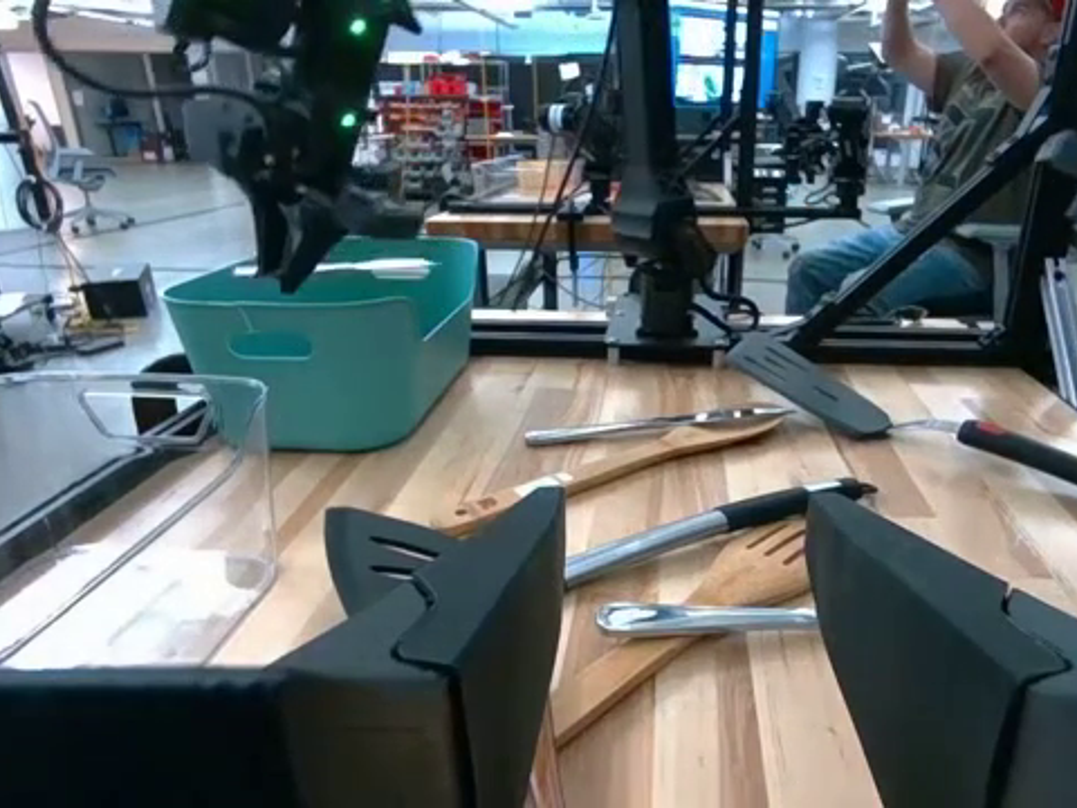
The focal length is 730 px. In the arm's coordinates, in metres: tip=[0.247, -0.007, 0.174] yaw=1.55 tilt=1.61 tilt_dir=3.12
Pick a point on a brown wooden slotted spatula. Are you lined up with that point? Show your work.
Brown wooden slotted spatula: at (759, 568)
Spot straight below the gripper: below the picture
Gap right in the picture ~ 0.063 m
Gap up in the picture ~ 0.252 m
Picture right, in the arm's axes = (cos(yaw), sin(yaw)) = (cos(1.55), sin(1.55)) = (0.021, 1.000)
Picture up, in the arm's axes = (-sin(yaw), cos(yaw)) = (-1.000, 0.021)
Move = gap right * picture right + gap up * picture up = 0.063 * (0.021, 1.000) + 0.252 * (-1.000, 0.021) = (-0.251, 0.068) m
New position = tip + move = (0.247, -0.007) + (-0.251, 0.068) = (-0.004, 0.061) m
Length of the move = sqrt((-0.251)**2 + 0.068**2) = 0.260 m
Lined up (within 0.02 m)? 0.260 >= 0.02, so no
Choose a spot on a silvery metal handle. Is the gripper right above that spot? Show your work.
Silvery metal handle: at (624, 618)
Spot straight below the gripper: below the picture
Gap right in the picture ~ -0.009 m
Gap up in the picture ~ 0.207 m
Picture right, in the arm's axes = (cos(yaw), sin(yaw)) = (cos(1.55), sin(1.55)) = (0.021, 1.000)
Picture up, in the arm's axes = (-sin(yaw), cos(yaw)) = (-1.000, 0.021)
Move = gap right * picture right + gap up * picture up = -0.009 * (0.021, 1.000) + 0.207 * (-1.000, 0.021) = (-0.207, -0.005) m
New position = tip + move = (0.247, -0.007) + (-0.207, -0.005) = (0.040, -0.012) m
Length of the move = sqrt((-0.207)**2 + (-0.005)**2) = 0.207 m
Lined up (within 0.02 m)? 0.207 >= 0.02, so no
